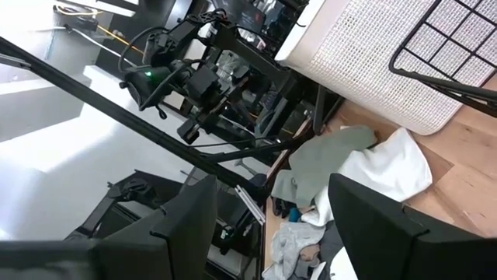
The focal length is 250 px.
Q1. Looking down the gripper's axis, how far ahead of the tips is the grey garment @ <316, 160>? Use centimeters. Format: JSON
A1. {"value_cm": 39.6}

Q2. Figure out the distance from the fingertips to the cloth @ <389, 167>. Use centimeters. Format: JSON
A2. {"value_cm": 31.0}

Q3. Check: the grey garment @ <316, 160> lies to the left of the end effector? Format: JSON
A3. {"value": false}

